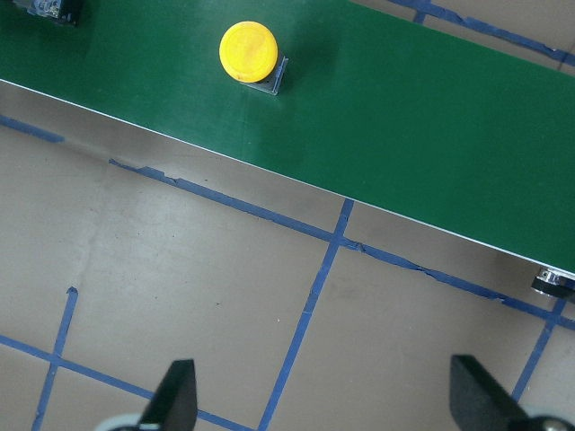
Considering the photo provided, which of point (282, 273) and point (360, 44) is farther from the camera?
point (282, 273)

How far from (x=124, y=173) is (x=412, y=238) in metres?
0.308

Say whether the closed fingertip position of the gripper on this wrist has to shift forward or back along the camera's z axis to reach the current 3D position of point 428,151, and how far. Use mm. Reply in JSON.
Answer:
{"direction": "forward", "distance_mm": 186}

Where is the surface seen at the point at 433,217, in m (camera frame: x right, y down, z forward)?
(0.121, 0.002, 0.352)

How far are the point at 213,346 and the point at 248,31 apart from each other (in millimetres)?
325

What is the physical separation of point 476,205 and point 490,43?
16.6cm

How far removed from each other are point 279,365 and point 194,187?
0.703ft

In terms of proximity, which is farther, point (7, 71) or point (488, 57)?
point (7, 71)

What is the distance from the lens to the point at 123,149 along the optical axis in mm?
436

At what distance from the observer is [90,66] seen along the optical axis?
35.5 cm

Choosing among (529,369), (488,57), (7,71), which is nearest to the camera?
(488,57)

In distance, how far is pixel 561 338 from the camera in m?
0.433

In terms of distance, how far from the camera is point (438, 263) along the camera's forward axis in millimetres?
431

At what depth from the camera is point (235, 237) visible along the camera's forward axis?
0.441 m

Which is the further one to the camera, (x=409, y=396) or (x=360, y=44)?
(x=409, y=396)

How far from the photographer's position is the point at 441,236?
1.402 feet

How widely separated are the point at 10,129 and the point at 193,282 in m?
0.253

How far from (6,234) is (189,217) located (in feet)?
0.678

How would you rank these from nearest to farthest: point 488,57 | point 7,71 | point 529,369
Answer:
1. point 488,57
2. point 7,71
3. point 529,369

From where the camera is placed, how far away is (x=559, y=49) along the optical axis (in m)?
0.393

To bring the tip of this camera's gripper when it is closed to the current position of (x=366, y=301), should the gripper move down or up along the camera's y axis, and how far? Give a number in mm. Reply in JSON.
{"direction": "down", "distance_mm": 33}

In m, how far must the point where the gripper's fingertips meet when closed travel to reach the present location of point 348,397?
0.334

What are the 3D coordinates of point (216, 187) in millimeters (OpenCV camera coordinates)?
(-76, -30, 435)

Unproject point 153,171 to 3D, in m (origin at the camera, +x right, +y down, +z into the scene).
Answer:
(-0.143, -0.046, 0.438)

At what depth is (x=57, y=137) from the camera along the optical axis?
439mm

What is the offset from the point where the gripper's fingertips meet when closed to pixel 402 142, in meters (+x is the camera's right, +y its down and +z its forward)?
(0.082, -0.118, 0.186)

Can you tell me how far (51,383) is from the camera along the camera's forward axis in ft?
1.576
